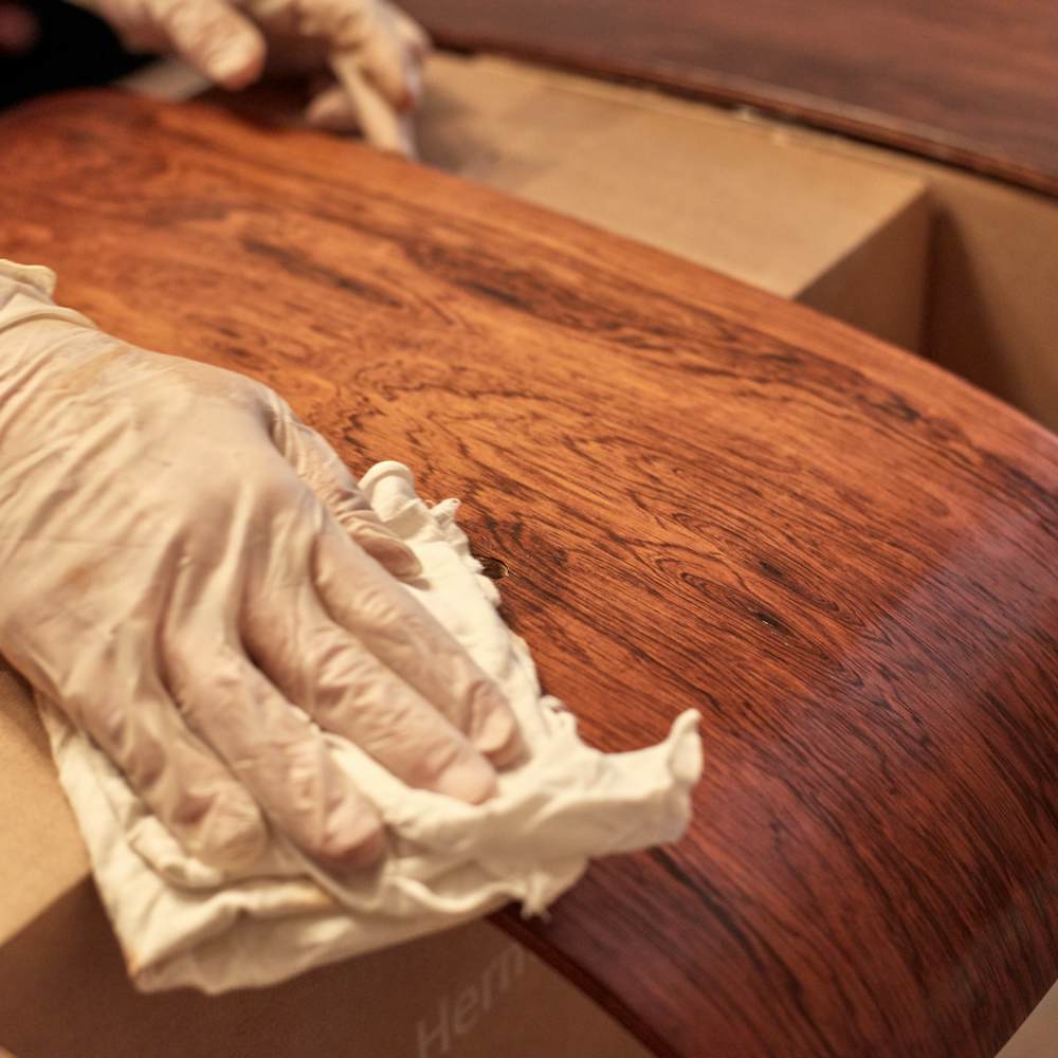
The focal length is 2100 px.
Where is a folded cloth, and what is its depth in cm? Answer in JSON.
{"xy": [424, 827], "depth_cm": 64.5}
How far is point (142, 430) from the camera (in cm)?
73.6
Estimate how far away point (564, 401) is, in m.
0.888
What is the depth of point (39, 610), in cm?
70.2
